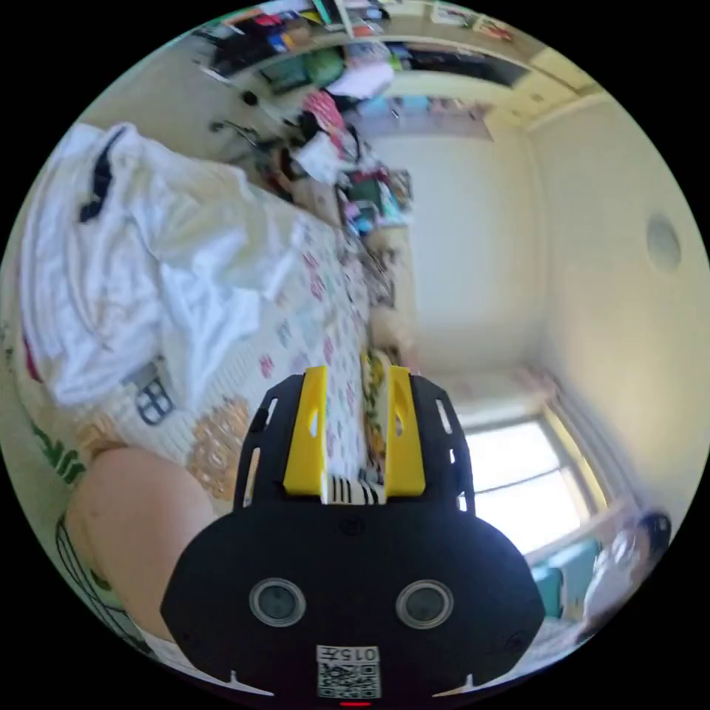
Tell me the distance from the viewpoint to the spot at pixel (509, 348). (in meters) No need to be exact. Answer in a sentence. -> The spot at pixel (509, 348) appears at a camera distance of 3.0 m.
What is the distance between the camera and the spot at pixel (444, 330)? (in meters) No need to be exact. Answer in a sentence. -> By my estimate, the spot at pixel (444, 330) is 3.0 m from the camera.
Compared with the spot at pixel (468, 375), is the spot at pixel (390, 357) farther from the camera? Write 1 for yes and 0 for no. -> 0
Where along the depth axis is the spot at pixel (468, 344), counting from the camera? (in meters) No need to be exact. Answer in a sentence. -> The distance from the camera to the spot at pixel (468, 344) is 3.0 m.
